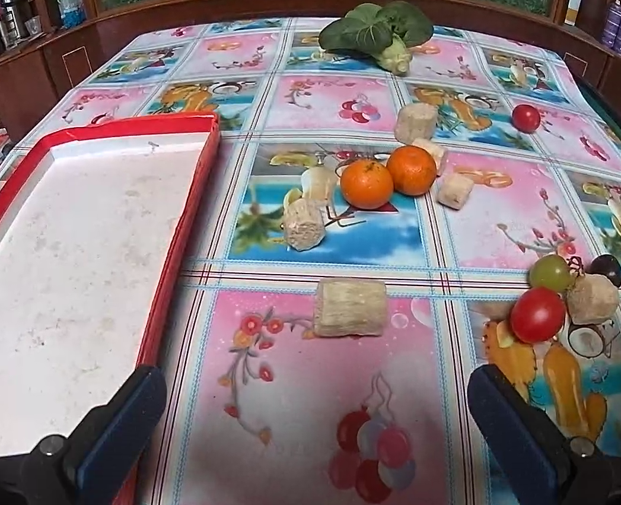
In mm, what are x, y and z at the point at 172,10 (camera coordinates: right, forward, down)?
(-495, 1029, -870)

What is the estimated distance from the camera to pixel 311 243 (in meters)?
0.215

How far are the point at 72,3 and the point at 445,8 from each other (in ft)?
4.461

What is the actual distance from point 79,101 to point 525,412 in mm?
477

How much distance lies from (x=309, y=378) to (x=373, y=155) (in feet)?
0.575

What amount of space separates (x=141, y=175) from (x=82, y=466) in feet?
0.791

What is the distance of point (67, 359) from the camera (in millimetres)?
167

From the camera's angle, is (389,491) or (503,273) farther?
(503,273)

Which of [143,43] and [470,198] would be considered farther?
[143,43]

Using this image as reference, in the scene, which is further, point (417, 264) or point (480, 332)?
point (417, 264)

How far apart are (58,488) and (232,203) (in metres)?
0.209

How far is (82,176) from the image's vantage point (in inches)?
10.25

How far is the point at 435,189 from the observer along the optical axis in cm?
25.0

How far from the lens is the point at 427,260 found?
0.699 ft

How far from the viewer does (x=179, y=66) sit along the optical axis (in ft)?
1.253

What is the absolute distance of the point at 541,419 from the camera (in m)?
0.069

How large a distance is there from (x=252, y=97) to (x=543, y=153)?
285 mm

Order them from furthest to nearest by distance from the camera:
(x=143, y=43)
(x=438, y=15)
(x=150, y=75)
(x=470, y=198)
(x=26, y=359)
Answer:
(x=438, y=15) > (x=143, y=43) > (x=150, y=75) > (x=470, y=198) > (x=26, y=359)

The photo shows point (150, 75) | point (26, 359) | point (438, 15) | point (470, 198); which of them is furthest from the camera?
point (438, 15)

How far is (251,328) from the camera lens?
0.612 feet

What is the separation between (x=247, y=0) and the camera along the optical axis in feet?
3.349

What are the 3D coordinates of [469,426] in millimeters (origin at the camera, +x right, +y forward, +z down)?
(78, 153, 85)

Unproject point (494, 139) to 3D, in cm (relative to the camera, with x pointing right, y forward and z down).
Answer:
(16.8, 29.4, -10.5)
